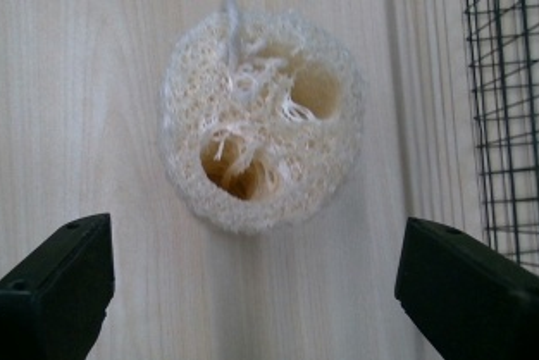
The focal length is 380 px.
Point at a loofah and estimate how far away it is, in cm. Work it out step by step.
Position in the image: (262, 97)
Opposite edges: (163, 117), (361, 124)
Apparent size = sqrt((361 - 163)**2 + (124 - 117)**2) = 198 px
Real size ~ 5.6 cm
Depth = focal length * real size / apparent size = 380 * 5.6 / 198 = 10.7 cm
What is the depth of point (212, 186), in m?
0.10
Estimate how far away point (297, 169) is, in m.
0.10
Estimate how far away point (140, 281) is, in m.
0.18
